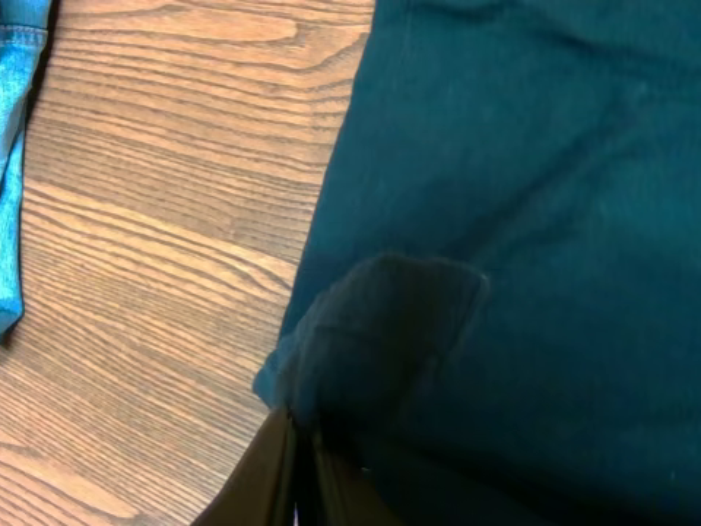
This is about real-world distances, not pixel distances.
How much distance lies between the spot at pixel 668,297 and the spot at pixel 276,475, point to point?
A straight line from the spot at pixel 668,297 to the spot at pixel 276,475 would be 200 mm long.
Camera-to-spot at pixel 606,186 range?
The spot at pixel 606,186 is at a depth of 213 mm.
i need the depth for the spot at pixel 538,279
From the viewpoint of this photo, the spot at pixel 538,279 is 217 mm away.
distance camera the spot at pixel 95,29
The distance from the camera to the spot at pixel 95,29 is 277 mm.
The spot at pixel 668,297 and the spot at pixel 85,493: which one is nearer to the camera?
Of the spot at pixel 668,297 and the spot at pixel 85,493, the camera is closer to the spot at pixel 668,297.
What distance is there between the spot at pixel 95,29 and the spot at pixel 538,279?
As the crow flies, the spot at pixel 95,29 to the spot at pixel 538,279 is 289 mm.
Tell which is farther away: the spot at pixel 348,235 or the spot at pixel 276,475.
Ranking the spot at pixel 348,235 and the spot at pixel 276,475 by depth, the farther comes out as the spot at pixel 348,235.
